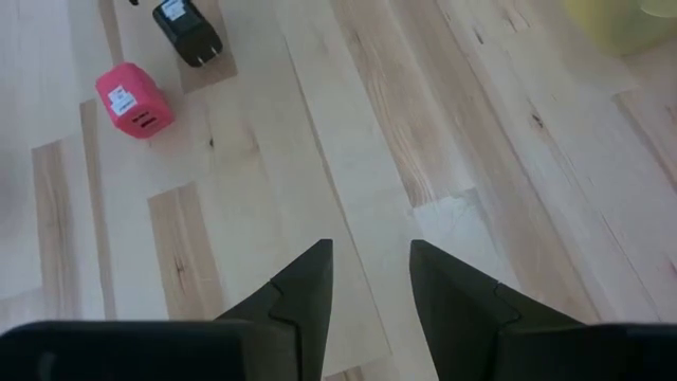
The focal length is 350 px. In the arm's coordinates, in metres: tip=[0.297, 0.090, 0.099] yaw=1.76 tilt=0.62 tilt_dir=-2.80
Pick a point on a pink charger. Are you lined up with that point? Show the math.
Pink charger: at (140, 111)
Spot straight below the gripper: (378, 266)
Offset right in the image ≈ -0.163 m
Offset up in the image ≈ 0.107 m
Image right, in the arm's axes = (cos(yaw), sin(yaw)) = (cos(1.76), sin(1.76)) = (-0.188, 0.982)
Image up, in the arm's axes = (-sin(yaw), cos(yaw)) = (-0.982, -0.188)
Move = offset right · image right + offset up · image up = -0.163 · (-0.188, 0.982) + 0.107 · (-0.982, -0.188) = (-0.074, -0.180) m
Goal = tip + move = (0.297, 0.090) + (-0.074, -0.180) = (0.223, -0.090) m
Distance to move = √((-0.074)² + (-0.180)²) = 0.195 m
Lined up (within 0.02 m)? 0.195 ≥ 0.02, so no
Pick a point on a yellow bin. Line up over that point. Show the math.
Yellow bin: at (626, 24)
Spot straight below the gripper: (378, 266)
Offset right in the image ≈ 0.162 m
Offset up in the image ≈ 0.148 m
Image right, in the arm's axes = (cos(yaw), sin(yaw)) = (cos(1.76), sin(1.76)) = (-0.188, 0.982)
Image up, in the arm's axes = (-sin(yaw), cos(yaw)) = (-0.982, -0.188)
Move = offset right · image right + offset up · image up = 0.162 · (-0.188, 0.982) + 0.148 · (-0.982, -0.188) = (-0.176, 0.131) m
Goal = tip + move = (0.297, 0.090) + (-0.176, 0.131) = (0.121, 0.221) m
Distance to move = √((-0.176)² + 0.131²) = 0.219 m
Already lined up (within 0.02 m)? 0.219 ≥ 0.02, so no
